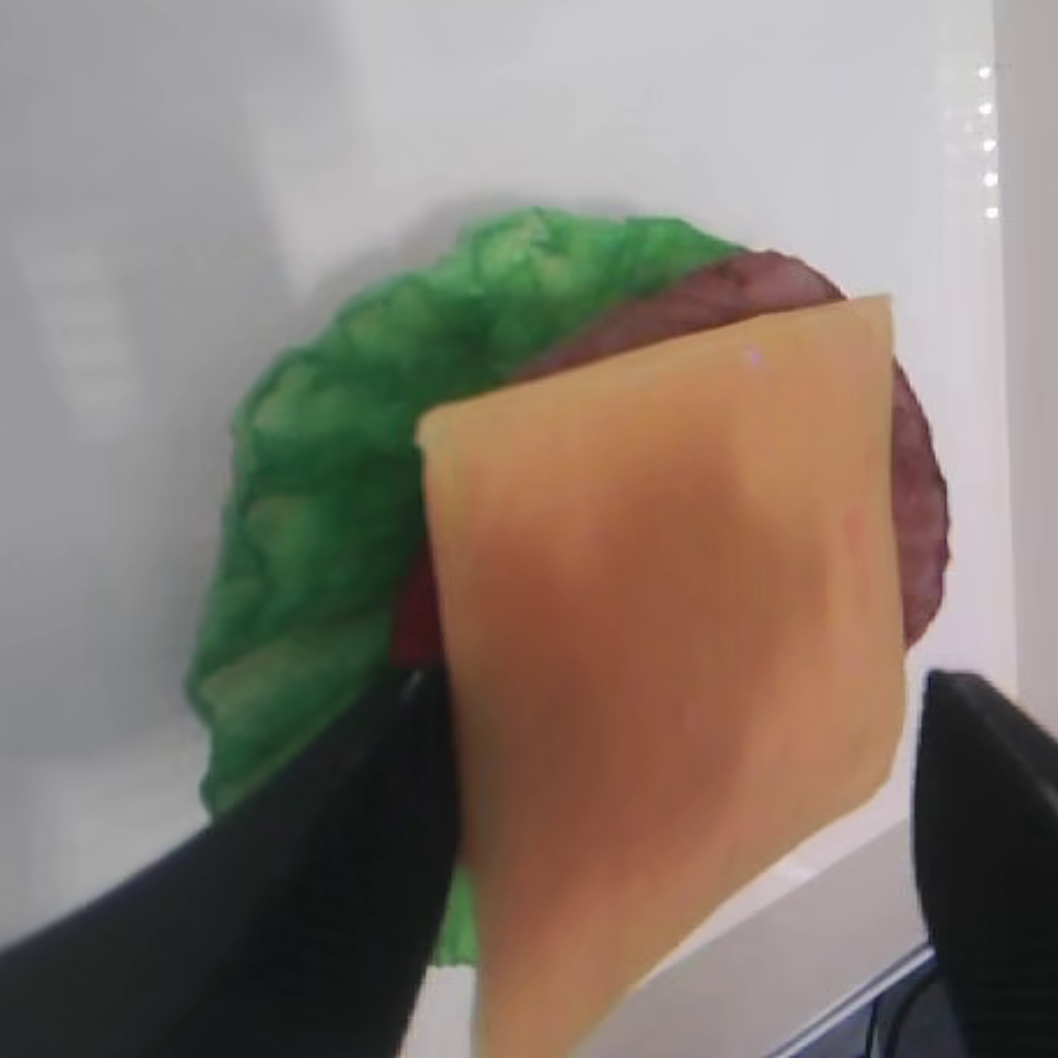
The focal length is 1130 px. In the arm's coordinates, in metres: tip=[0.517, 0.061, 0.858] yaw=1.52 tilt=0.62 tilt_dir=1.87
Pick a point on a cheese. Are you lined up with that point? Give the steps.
Cheese: pixel (658, 688)
Where the gripper would land if lowered vertically: (609, 666)
Offset right in the picture ≈ 0.008 m
Offset up in the picture ≈ -0.005 m
Picture right, in the arm's axes = (cos(yaw), sin(yaw)) = (cos(1.52), sin(1.52)) = (0.051, 0.999)
Picture up, in the arm's axes = (-sin(yaw), cos(yaw)) = (-0.999, 0.051)
Move = offset right * picture right + offset up * picture up = 0.008 * (0.051, 0.999) + (-0.005) * (-0.999, 0.051) = (0.005, 0.008) m
Goal = tip + move = (0.517, 0.061) + (0.005, 0.008) = (0.522, 0.069) m
Distance to move = sqrt(0.005^2 + 0.008^2) = 0.009 m
Lined up (within 0.02 m)? 0.009 < 0.02, so yes
